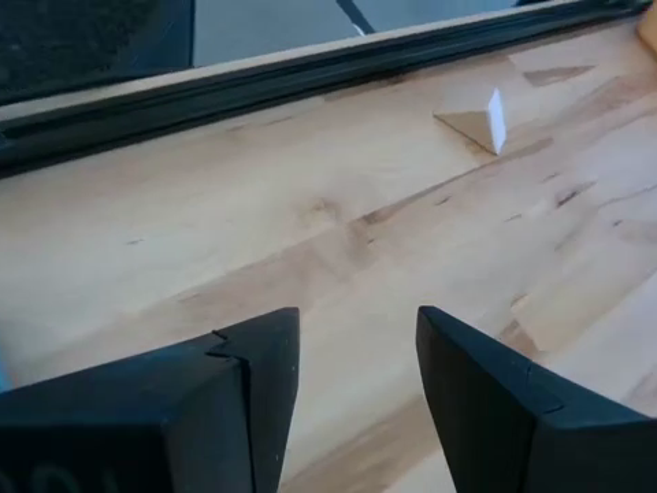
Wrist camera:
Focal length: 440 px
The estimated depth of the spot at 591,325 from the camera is 29 centimetres.
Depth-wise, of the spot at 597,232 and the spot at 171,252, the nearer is the spot at 171,252.
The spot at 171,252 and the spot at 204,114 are 9 centimetres apart.
